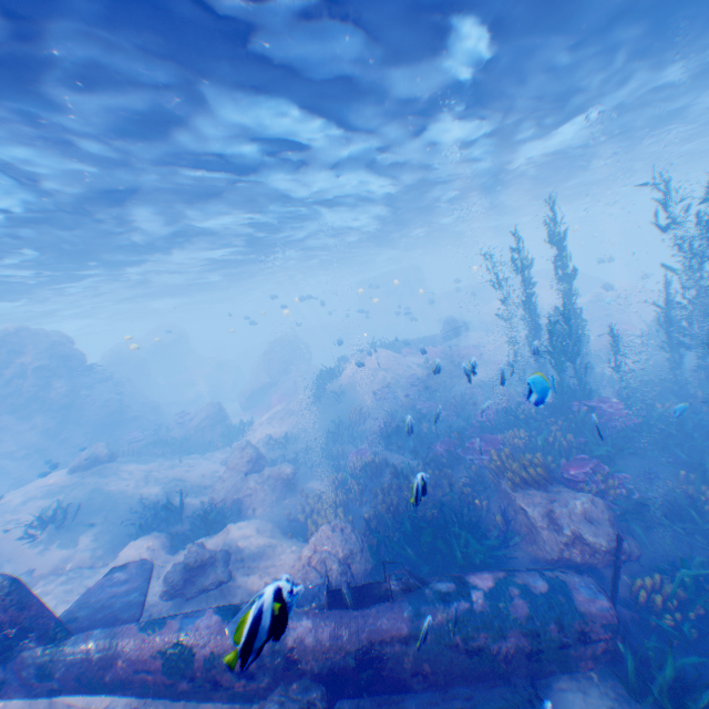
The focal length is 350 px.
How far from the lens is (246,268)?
108 feet

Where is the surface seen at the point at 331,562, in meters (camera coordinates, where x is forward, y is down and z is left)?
(7.88, 4.62, 0.50)

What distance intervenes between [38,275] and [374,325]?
3390 centimetres

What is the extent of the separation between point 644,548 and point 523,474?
2790mm

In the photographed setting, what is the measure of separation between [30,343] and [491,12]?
2578cm

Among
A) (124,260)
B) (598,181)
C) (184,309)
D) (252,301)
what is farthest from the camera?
(252,301)

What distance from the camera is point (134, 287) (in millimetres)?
30156

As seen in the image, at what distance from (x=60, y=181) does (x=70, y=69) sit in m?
5.51

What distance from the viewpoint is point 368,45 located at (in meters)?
8.88

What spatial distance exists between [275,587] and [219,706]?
221 inches

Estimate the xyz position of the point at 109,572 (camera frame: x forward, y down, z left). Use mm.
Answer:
(7680, 4716, 5316)

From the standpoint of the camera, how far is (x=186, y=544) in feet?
36.7

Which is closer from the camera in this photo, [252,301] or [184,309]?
[184,309]

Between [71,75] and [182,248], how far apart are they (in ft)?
49.9

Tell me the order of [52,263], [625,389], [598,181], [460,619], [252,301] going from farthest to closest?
[252,301]
[598,181]
[52,263]
[625,389]
[460,619]

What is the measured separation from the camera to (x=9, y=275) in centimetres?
1981

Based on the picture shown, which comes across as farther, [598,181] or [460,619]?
[598,181]

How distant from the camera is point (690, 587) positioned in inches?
249

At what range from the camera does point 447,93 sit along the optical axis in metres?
11.8

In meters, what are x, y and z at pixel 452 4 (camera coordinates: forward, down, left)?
(8.21, -8.10, -2.27)

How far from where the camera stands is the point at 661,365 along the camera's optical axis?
16719mm

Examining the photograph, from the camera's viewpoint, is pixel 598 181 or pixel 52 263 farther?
pixel 598 181

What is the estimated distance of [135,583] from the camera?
7.26 meters
